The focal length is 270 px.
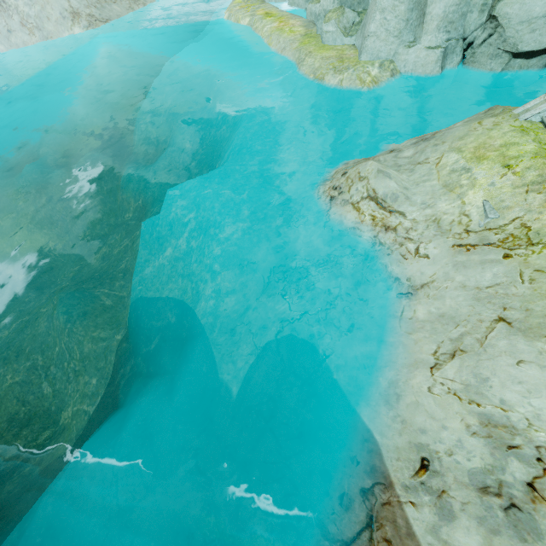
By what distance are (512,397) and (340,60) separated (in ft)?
45.2

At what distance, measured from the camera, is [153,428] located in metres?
6.02

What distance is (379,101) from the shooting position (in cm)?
1104

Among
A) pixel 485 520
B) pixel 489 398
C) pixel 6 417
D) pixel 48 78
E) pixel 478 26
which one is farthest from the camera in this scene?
pixel 48 78

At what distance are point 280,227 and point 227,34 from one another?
2129cm

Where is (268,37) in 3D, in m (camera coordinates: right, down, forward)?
(-0.28, -13.93, 16.12)

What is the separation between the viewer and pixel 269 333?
20.8 feet

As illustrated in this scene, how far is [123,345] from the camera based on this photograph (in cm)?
1065

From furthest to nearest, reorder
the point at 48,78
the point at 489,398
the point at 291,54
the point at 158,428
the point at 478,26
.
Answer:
the point at 48,78, the point at 291,54, the point at 478,26, the point at 158,428, the point at 489,398

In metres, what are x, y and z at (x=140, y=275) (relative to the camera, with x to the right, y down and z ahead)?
(-4.86, 0.11, 10.01)

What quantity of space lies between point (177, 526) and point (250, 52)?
74.8 feet

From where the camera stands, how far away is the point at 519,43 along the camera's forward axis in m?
9.38

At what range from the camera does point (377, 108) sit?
10.8 m

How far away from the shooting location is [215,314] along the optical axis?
7383 mm

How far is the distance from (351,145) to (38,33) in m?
32.7

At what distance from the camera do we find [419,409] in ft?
13.9

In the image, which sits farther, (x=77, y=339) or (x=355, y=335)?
(x=77, y=339)

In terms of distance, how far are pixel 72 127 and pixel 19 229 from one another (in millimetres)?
9508

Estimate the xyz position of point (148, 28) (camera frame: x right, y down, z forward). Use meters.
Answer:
(-12.45, -24.36, 27.20)

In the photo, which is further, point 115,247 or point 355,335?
point 115,247

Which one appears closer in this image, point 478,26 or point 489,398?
point 489,398

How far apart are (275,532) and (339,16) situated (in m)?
18.3

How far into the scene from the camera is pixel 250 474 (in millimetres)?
4863
